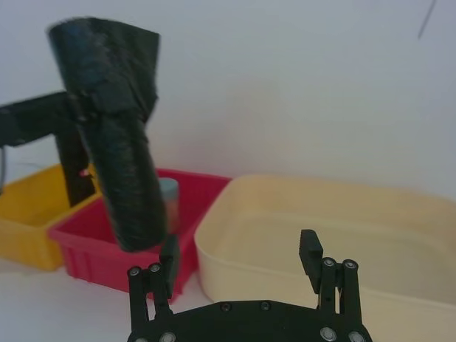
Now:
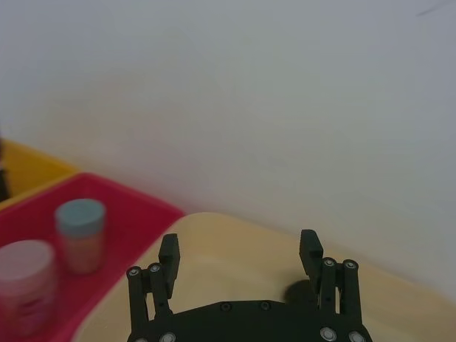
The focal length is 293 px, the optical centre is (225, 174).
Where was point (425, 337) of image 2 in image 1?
[430, 231]
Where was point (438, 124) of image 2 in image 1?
[399, 73]
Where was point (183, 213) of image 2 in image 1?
[231, 178]
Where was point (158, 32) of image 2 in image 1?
[190, 53]
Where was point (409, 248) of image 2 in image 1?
[403, 169]
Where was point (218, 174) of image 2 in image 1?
[249, 149]
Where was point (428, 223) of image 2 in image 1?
[411, 146]
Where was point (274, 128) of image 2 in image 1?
[286, 103]
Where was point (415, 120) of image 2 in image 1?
[383, 74]
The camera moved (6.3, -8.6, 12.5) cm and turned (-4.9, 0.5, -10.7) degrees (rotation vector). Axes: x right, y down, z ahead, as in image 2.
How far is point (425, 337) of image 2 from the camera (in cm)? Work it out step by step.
Same point in image 1: (430, 231)
Lens distortion: small
Corrected for the turn = (430, 231) rotated by (4.9, -0.5, 10.7) degrees = (411, 241)
Disparity in y = 241 - 337 = -96 px
Pixels from centre = 241 - 174 = 67 px
Depth = (focal length * move down - pixels from centre * move ahead) / disparity = (293 * (-8.6) - 67 * 12.5) / (-96) = (-2519.8 - 837.5) / (-96) = -3357.3 / (-96) = 35.0 cm
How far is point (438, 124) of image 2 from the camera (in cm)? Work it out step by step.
Same point in image 1: (399, 73)
Lens distortion: small
Corrected for the turn = (399, 73) rotated by (4.9, -0.5, 10.7) degrees = (419, 80)
Disparity in y = 80 - 124 = -44 px
Pixels from centre = 80 - 174 = -94 px
Depth = (focal length * move down - pixels from centre * move ahead) / disparity = (293 * (-8.6) - (-94) * 12.5) / (-44) = (-2519.8 - (-1175)) / (-44) = -1344.8 / (-44) = 30.6 cm
